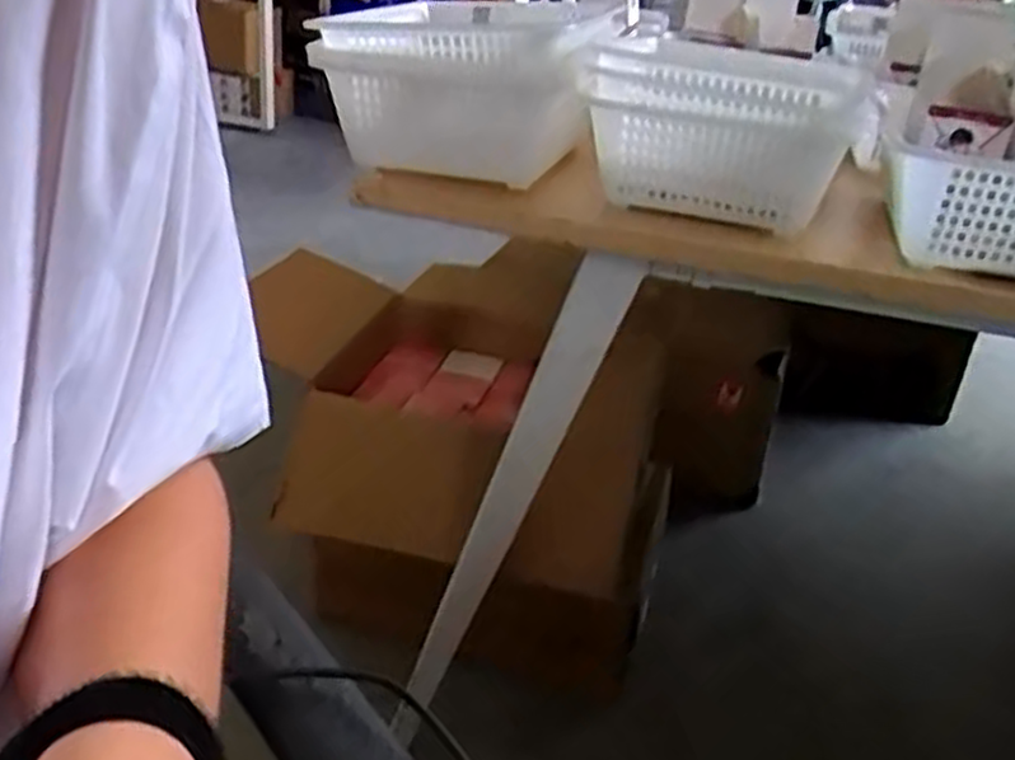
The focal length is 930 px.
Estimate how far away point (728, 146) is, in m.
0.87
